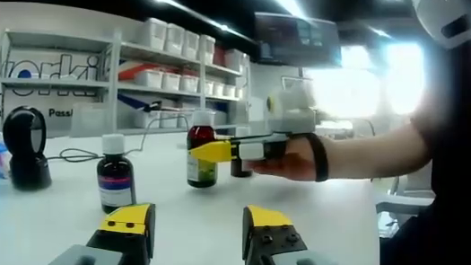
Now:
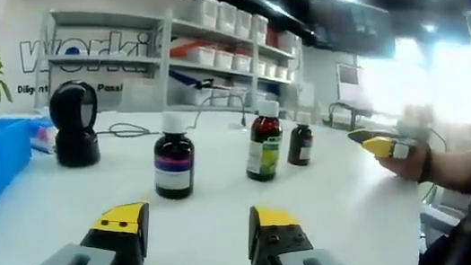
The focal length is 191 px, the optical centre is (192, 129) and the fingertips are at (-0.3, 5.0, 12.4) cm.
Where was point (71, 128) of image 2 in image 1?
[23, 153]
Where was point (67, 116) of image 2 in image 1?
[20, 141]
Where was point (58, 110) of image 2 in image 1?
[11, 135]
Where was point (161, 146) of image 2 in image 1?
[103, 167]
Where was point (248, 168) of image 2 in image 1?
[190, 182]
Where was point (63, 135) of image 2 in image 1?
[16, 159]
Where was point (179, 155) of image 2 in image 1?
[119, 174]
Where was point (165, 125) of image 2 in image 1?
[105, 147]
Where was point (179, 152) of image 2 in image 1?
[118, 172]
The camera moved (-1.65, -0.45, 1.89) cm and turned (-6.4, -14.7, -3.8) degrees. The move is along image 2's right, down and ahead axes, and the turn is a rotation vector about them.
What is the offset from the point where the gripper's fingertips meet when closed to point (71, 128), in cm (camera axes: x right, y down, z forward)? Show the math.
In image 1: (23, 153)
Lens distortion: too large to triangulate
Depth ≈ 25.6 cm
Right of the camera ≈ -19.1 cm
Down from the camera ≈ -0.1 cm
From the fingertips = (right, down, depth) - fingertips = (-19.1, -0.1, 25.6) - (-0.3, 5.0, 12.4) = (-18.8, -5.1, 13.2) cm
Between the fingers? no
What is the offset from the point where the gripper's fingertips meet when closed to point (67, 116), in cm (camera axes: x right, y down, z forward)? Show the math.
In image 1: (20, 141)
Lens distortion: too large to triangulate
Depth ≈ 25.0 cm
Right of the camera ≈ -19.4 cm
Down from the camera ≈ -2.1 cm
From the fingertips = (right, down, depth) - fingertips = (-19.4, -2.1, 25.0) - (-0.3, 5.0, 12.4) = (-19.1, -7.1, 12.6) cm
Between the fingers? no
